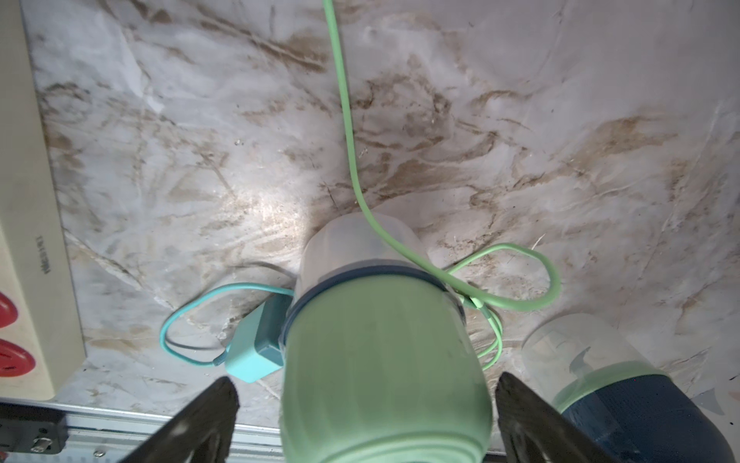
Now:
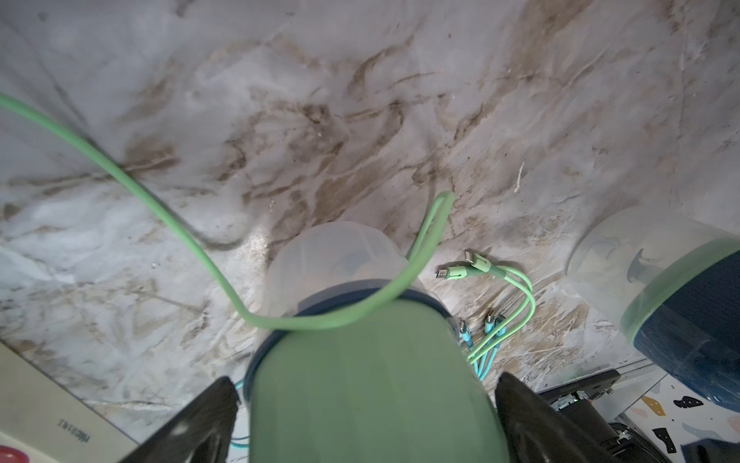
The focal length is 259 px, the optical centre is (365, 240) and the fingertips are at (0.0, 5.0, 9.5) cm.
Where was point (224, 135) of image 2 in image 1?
[370, 75]
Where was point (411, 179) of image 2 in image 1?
[469, 198]
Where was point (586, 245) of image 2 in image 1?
[547, 328]
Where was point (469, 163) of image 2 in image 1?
[512, 211]
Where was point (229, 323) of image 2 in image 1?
[257, 234]
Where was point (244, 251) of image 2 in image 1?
[316, 177]
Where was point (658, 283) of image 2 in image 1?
[594, 375]
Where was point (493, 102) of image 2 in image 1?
[551, 176]
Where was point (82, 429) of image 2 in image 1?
[49, 258]
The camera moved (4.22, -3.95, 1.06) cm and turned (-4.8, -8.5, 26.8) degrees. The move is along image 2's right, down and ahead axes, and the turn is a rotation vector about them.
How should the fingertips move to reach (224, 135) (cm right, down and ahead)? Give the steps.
In image 1: (370, 75)
Lens distortion: small
Corrected for the turn = (370, 75) rotated by (4.8, 8.5, -26.8) degrees = (324, 53)
Disparity in x = 324 − 224 = 100 px
Pixels from centre = 324 − 365 = -41 px
Depth = (focal length × move right − pixels from centre × move ahead) ÷ disparity = (259 × 4.22 − (-41) × 1.06) ÷ 100 = (1092.98 − (-43.46)) ÷ 100 = 1136.44 ÷ 100 = 11.4 cm
Right of the camera ≈ -6.2 cm
Down from the camera ≈ -4.3 cm
From the fingertips = (right, down, depth) − fingertips = (-6.2, -4.3, 11.4) − (0.0, 5.0, 9.5) = (-6.2, -9.3, 1.9) cm
Would the fingertips close on that exact spot? no
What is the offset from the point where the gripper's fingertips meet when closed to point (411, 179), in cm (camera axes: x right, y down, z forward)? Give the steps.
In image 1: (469, 198)
Lens distortion: small
Corrected for the turn = (469, 198) rotated by (4.8, 8.5, -26.8) degrees = (479, 116)
Disparity in x = 479 − 411 = 68 px
Pixels from centre = 479 − 365 = 114 px
Depth = (focal length × move right − pixels from centre × move ahead) ÷ disparity = (259 × 4.22 − 114 × 1.06) ÷ 68 = (1092.98 − 120.84) ÷ 68 = 972.14 ÷ 68 = 14.3 cm
Right of the camera ≈ 2.5 cm
Down from the camera ≈ -3.1 cm
From the fingertips = (right, down, depth) − fingertips = (2.5, -3.1, 14.3) − (0.0, 5.0, 9.5) = (2.5, -8.1, 4.8) cm
Would the fingertips close on that exact spot? no
